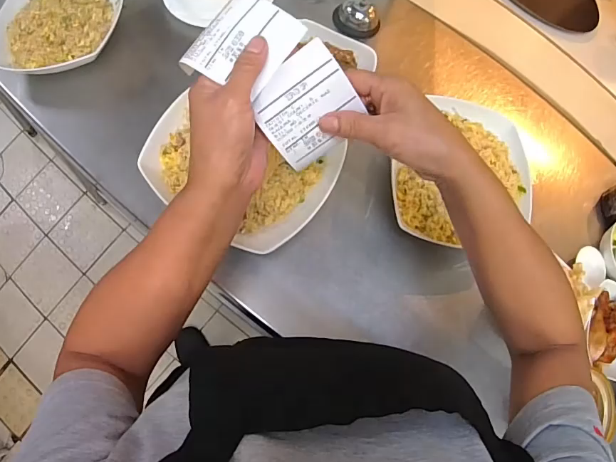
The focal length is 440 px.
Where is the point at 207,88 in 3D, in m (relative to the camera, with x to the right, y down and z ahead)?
(-0.073, -0.105, 0.304)

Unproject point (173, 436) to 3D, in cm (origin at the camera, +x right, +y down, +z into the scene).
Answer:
(-7.3, 12.0, 22.4)

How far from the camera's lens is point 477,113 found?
0.613 m

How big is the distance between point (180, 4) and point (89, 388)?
61.7 centimetres

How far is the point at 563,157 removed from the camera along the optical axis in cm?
69.8

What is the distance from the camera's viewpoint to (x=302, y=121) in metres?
0.334

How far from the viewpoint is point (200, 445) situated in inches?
8.48

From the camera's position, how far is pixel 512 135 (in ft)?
1.986

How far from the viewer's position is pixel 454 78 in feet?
2.244

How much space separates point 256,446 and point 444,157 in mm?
234

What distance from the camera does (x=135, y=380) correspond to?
1.071 ft

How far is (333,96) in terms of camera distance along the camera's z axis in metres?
0.331

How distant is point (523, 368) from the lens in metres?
0.353

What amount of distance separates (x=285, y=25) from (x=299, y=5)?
45.7 cm

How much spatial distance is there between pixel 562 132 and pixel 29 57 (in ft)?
2.999

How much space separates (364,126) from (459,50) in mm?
508

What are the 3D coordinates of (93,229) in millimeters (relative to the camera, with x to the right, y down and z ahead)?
(-721, 7, 1357)
